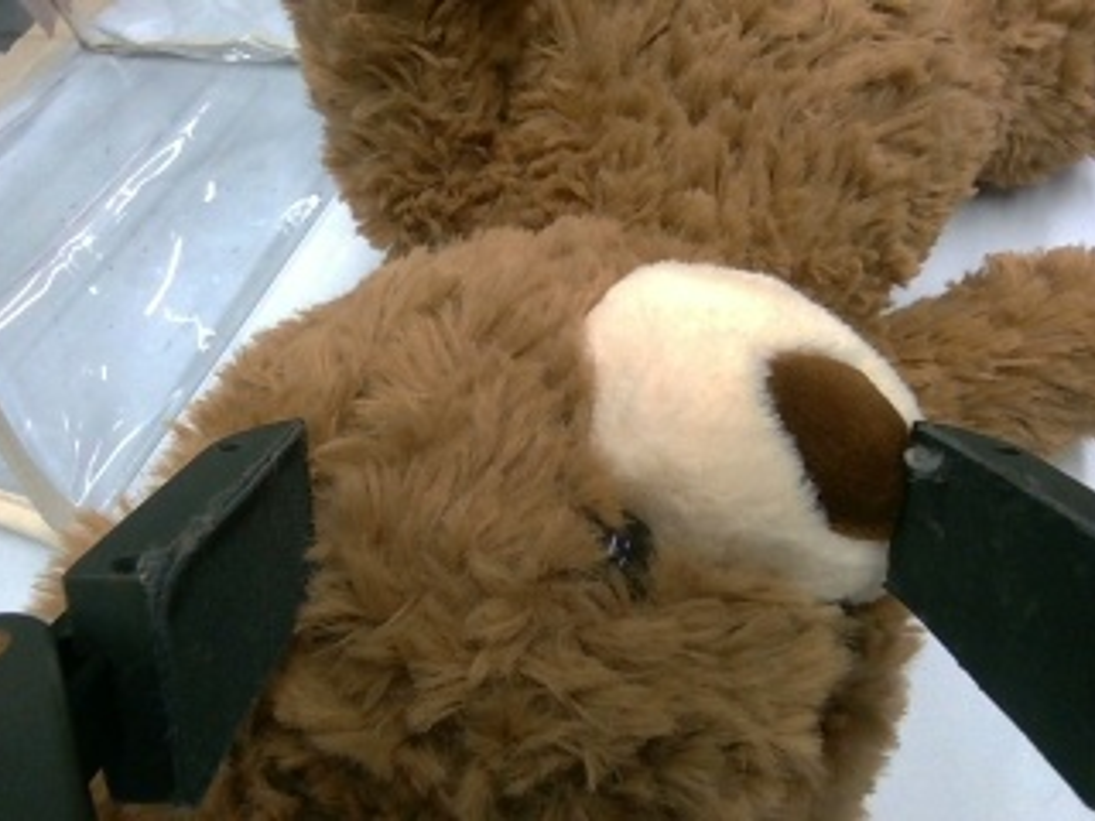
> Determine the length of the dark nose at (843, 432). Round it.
2 cm.
